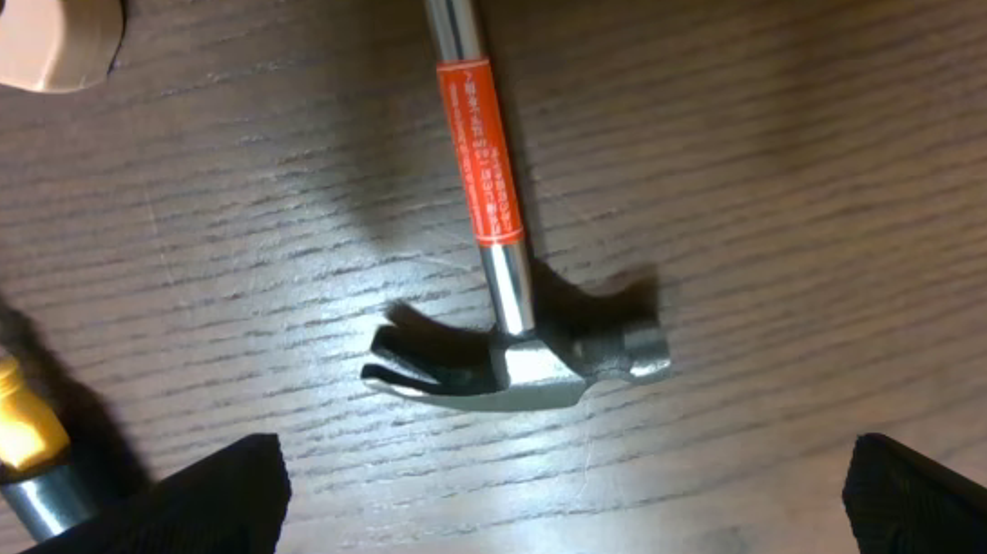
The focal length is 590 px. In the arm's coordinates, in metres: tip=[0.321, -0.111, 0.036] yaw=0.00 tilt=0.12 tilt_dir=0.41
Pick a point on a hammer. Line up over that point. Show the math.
Hammer: at (524, 368)
Going straight down, the gripper lands at: (543, 367)
Gap right in the picture: about -0.004 m
Gap up in the picture: about -0.001 m
Picture right, in the arm's axes = (cos(yaw), sin(yaw)) = (cos(0.00), sin(0.00)) = (1.000, 0.000)
Picture up, in the arm's axes = (-sin(yaw), cos(yaw)) = (0.000, 1.000)
Move = gap right * picture right + gap up * picture up = -0.004 * (1.000, 0.000) + (-0.001) * (0.000, 1.000) = (-0.004, -0.001) m
Target = tip + move = (0.321, -0.111) + (-0.004, -0.001) = (0.317, -0.112) m
Distance to move = sqrt((-0.004)^2 + (-0.001)^2) = 0.004 m
Lined up before the move (within 0.02 m)? 0.004 < 0.02, so yes
